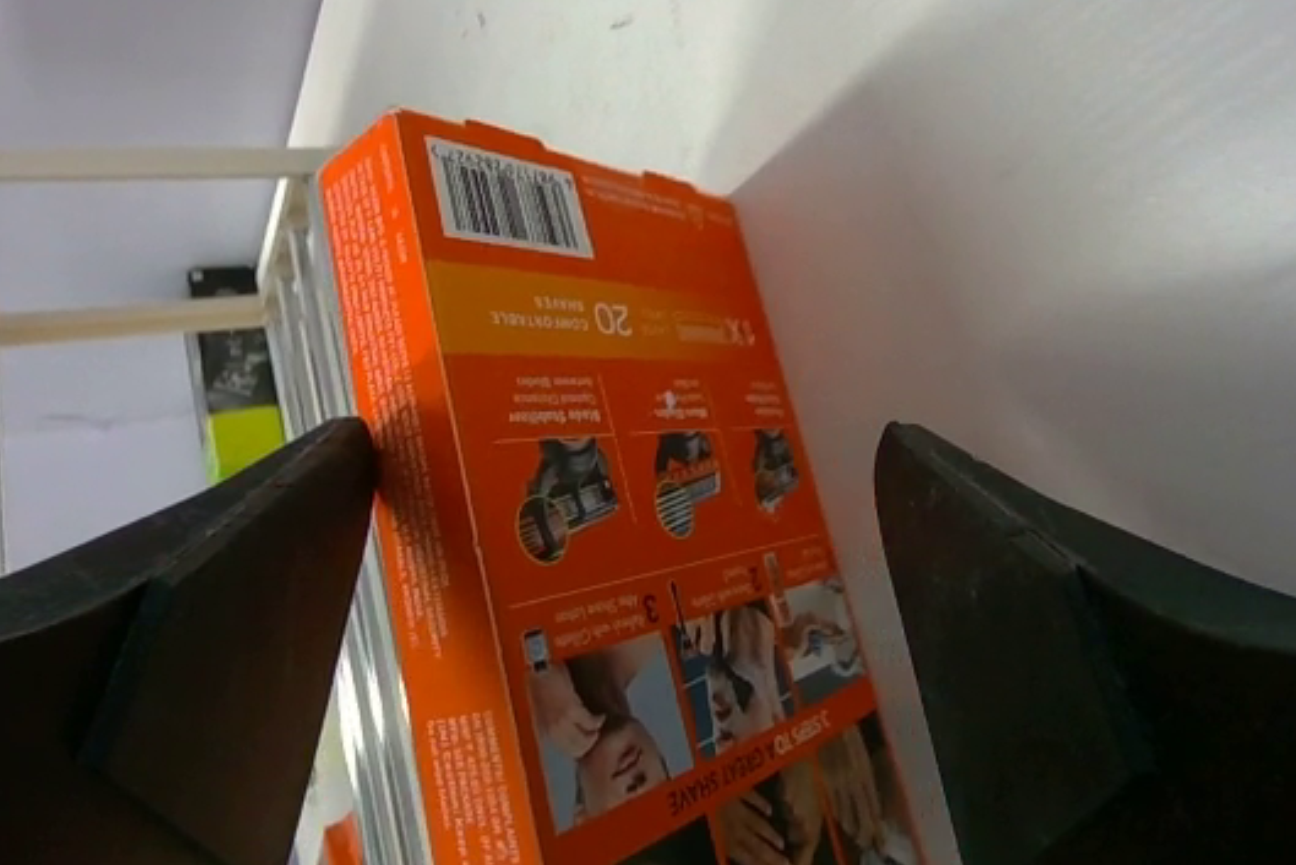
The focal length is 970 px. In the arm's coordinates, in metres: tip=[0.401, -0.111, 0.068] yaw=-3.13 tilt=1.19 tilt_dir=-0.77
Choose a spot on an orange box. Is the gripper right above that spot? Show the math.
Orange box: at (645, 702)
Where the gripper would land: (613, 429)
Gap right in the picture ≈ 0.011 m
Gap up in the picture ≈ -0.040 m
Picture right, in the arm's axes = (cos(yaw), sin(yaw)) = (cos(-3.13), sin(-3.13)) = (-1.000, -0.012)
Picture up, in the arm's axes = (-sin(yaw), cos(yaw)) = (0.012, -1.000)
Move = gap right * picture right + gap up * picture up = 0.011 * (-1.000, -0.012) + (-0.040) * (0.012, -1.000) = (-0.011, 0.040) m
Target = tip + move = (0.401, -0.111) + (-0.011, 0.040) = (0.390, -0.071) m
Distance to move = sqrt((-0.011)^2 + 0.040^2) = 0.041 m
Lined up (within 0.02 m)? 0.041 >= 0.02, so no
